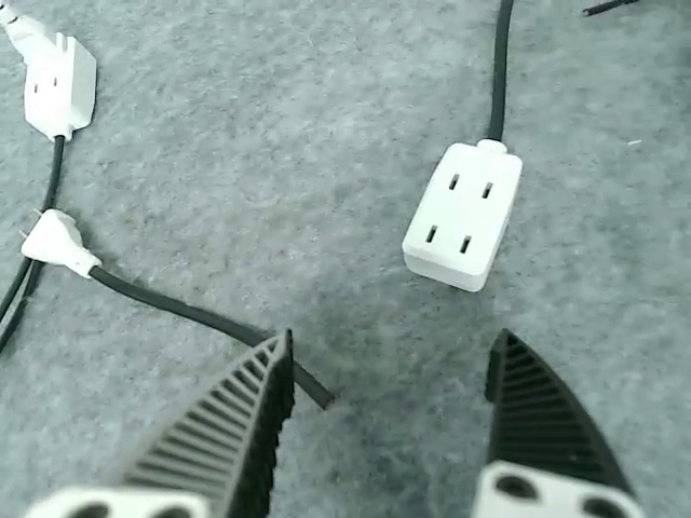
1. For a two-finger grasp, how wide is the white double outlet? [meters]
0.027
2. How long does the white double outlet measure from end to end? [meters]
0.050
3. which of the loose plug and the white double outlet does the camera see from farther away
loose plug
